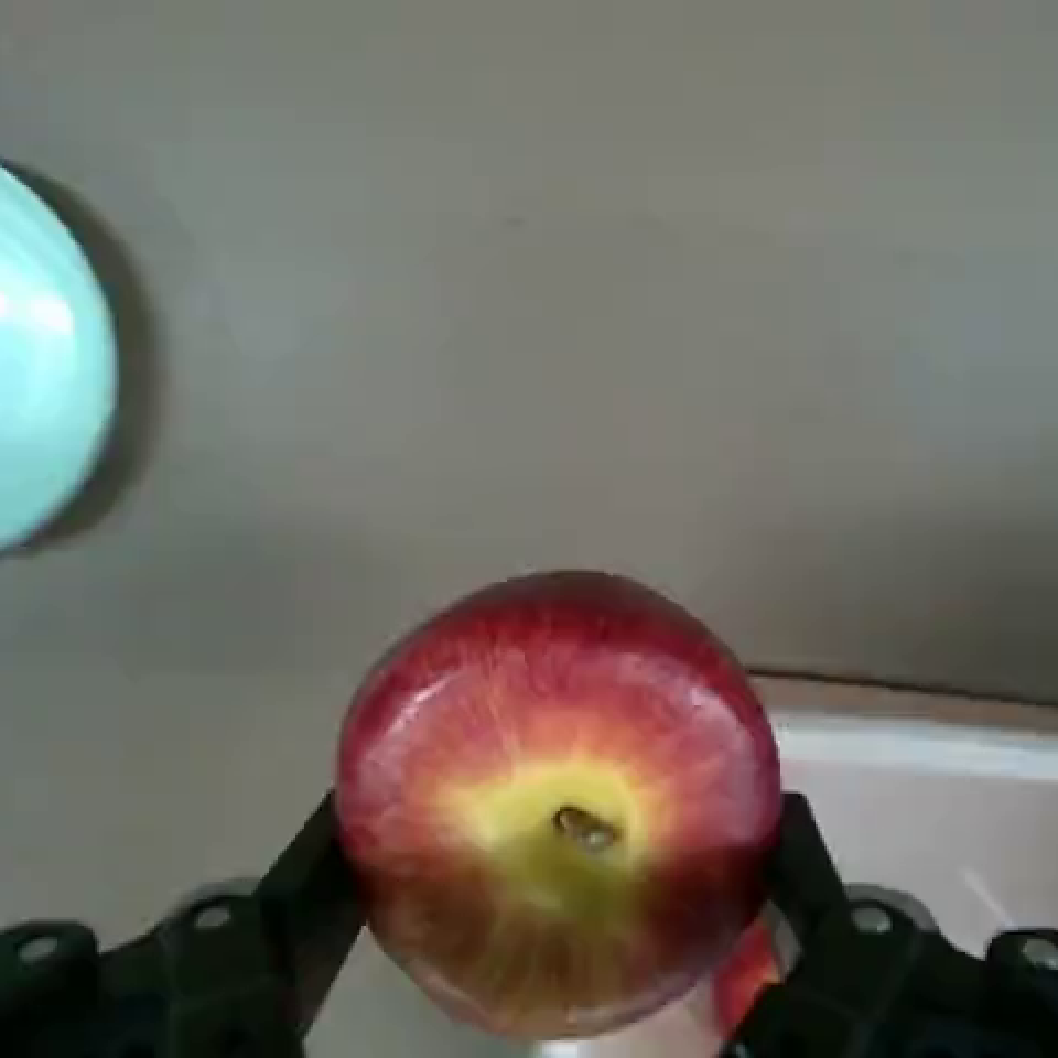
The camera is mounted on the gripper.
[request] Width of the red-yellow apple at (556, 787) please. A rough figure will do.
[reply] roughly 63 mm
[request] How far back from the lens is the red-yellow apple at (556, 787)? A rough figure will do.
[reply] roughly 117 mm
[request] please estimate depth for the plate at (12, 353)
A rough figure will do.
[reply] roughly 408 mm
